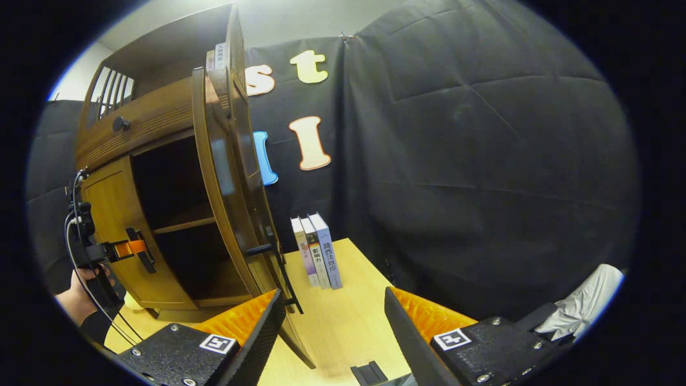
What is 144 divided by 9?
144 divided by 9 is 16.
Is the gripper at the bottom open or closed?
The gripper is open.
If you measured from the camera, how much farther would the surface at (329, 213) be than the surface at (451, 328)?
1.027 meters.
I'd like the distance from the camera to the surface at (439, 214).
0.666 meters.
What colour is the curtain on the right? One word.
Black
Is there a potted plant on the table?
No, there isn't.
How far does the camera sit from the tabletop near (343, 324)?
0.437 meters.
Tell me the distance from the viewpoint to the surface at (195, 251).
0.710 meters.
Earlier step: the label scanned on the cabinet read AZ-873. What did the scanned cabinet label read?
It read AZ-873.
